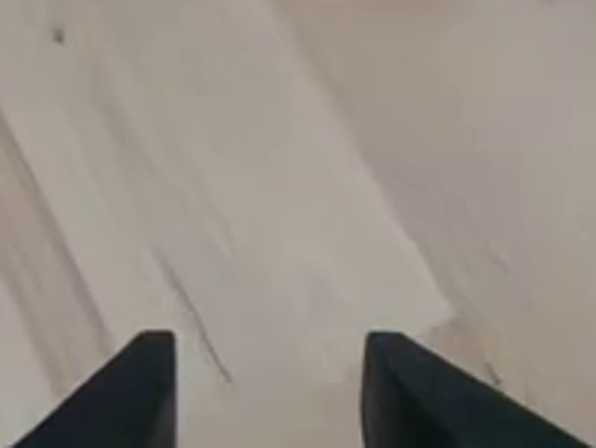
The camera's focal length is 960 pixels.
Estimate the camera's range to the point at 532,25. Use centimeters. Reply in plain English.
The distance between the lens and the point at 532,25 is 27.8 centimeters.

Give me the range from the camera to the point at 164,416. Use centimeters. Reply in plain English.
Relative to the camera, the point at 164,416 sits at a depth of 7.9 centimeters.

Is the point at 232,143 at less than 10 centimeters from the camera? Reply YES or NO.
NO

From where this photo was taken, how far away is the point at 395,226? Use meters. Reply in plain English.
The camera is separated from the point at 395,226 by 0.275 meters.

